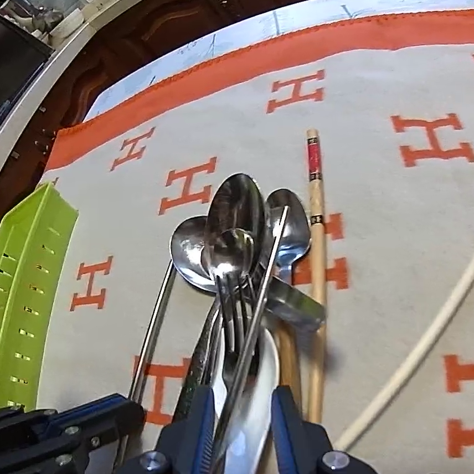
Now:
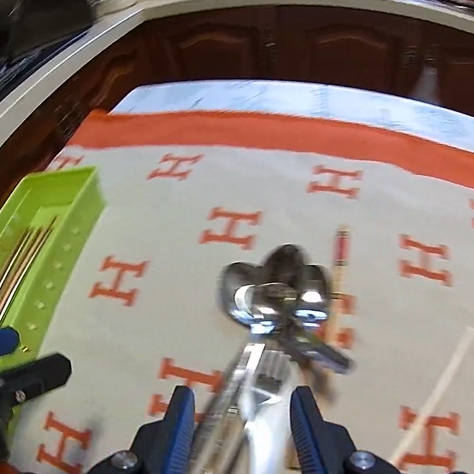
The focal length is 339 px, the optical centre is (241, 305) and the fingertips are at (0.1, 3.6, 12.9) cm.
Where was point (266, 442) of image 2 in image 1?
[239, 445]
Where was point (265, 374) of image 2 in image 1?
[236, 352]
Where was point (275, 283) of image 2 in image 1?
[226, 231]
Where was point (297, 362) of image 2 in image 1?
[271, 324]
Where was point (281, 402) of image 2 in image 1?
[259, 386]
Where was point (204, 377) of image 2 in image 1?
[173, 370]
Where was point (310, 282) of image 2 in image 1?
[272, 214]
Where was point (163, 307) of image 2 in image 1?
[129, 298]
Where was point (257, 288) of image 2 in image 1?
[213, 243]
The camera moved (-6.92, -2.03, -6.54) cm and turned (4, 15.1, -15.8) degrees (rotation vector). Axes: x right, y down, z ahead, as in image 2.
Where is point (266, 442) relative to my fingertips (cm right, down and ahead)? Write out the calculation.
Match in image 1: (239, 445)
Lens distortion: small
With the camera's turn undone = (239, 445) rotated by (-4, -15.1, 15.8) degrees = (101, 463)
Disparity in x = 101 - 266 = -165 px
Pixels from centre = 101 - 241 = -140 px
Depth = (focal length * move right - pixels from centre * move ahead) / disparity = (339 * (-6.92) - (-140) * (-6.54)) / (-165) = (-2345.88 - 915.6) / (-165) = -3261.48 / (-165) = 19.8 cm
Right of the camera ~ 1.6 cm
Down from the camera ~ 8.4 cm
From the fingertips = (right, down, depth) - fingertips = (1.6, 8.4, 19.8) - (0.1, 3.6, 12.9) = (1.5, 4.8, 6.9) cm
Between the fingers? no
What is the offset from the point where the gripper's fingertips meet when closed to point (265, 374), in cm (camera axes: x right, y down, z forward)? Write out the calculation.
Match in image 1: (236, 352)
Lens distortion: small
With the camera's turn undone = (236, 352) rotated by (-4, -15.1, 15.8) degrees = (128, 363)
Disparity in x = 128 - 265 = -137 px
Pixels from centre = 128 - 241 = -113 px
Depth = (focal length * move right - pixels from centre * move ahead) / disparity = (339 * (-6.92) - (-113) * (-6.54)) / (-137) = (-2345.88 - 739.02) / (-137) = -3084.9 / (-137) = 22.5 cm
Right of the camera = (x - centre x) * depth / focal length = (265 - 241) * 22.5 / 339 = 1.6 cm
Down from the camera = (y - centre y) * depth / focal length = (374 - 305) * 22.5 / 339 = 4.6 cm
From the fingertips = (right, down, depth) - fingertips = (1.6, 4.6, 22.5) - (0.1, 3.6, 12.9) = (1.5, 1.0, 9.6) cm
Between the fingers? no
